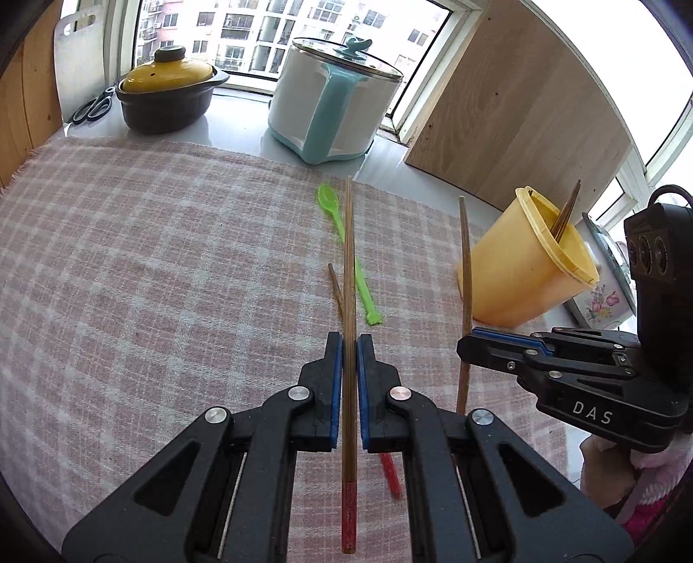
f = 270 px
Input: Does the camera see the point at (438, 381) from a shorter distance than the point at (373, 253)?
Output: Yep.
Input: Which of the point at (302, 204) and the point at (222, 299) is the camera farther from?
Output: The more distant is the point at (302, 204).
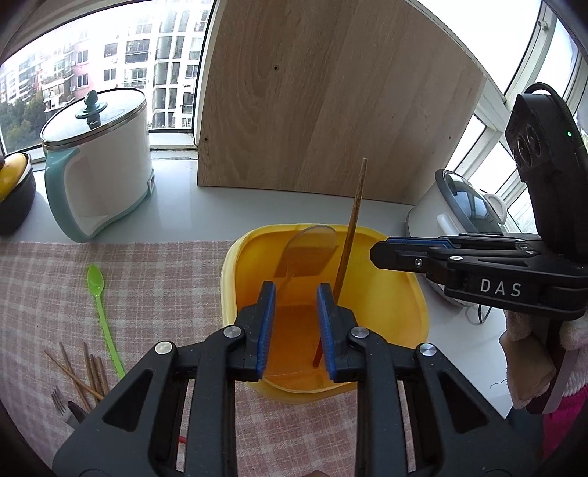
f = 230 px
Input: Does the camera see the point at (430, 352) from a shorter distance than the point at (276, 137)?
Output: Yep.
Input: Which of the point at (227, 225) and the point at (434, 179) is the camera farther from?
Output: The more distant is the point at (434, 179).
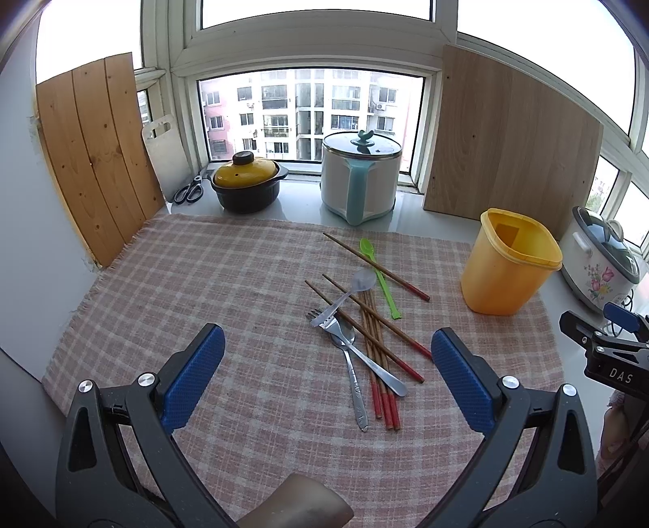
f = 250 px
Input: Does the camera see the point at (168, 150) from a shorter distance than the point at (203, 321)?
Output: Nope.
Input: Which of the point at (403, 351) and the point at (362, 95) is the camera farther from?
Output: The more distant is the point at (362, 95).
